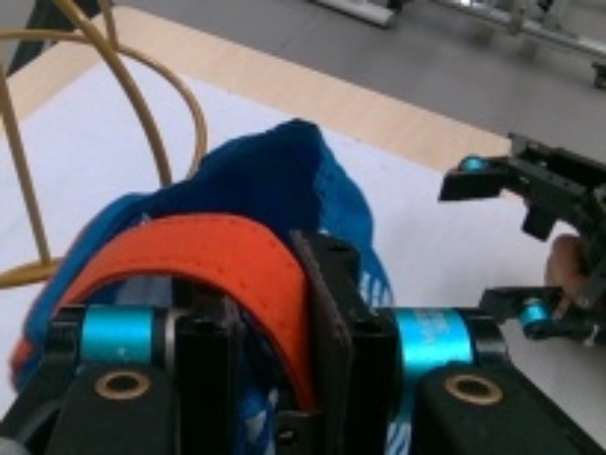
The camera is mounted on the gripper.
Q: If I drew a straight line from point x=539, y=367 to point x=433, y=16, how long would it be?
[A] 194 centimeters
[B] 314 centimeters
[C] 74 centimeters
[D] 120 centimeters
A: A
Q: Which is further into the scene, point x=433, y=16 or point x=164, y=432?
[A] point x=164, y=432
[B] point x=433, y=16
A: B
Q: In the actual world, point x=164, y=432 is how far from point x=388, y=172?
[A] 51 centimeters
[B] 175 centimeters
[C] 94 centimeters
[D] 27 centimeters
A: A
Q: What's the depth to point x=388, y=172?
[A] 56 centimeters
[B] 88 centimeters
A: A
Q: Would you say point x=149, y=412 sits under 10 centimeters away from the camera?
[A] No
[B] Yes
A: B
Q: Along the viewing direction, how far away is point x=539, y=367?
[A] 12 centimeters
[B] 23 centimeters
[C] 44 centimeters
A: C
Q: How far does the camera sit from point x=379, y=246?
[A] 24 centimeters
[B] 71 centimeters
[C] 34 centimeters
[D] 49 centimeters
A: D
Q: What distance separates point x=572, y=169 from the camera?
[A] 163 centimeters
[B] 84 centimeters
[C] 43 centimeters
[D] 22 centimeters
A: C
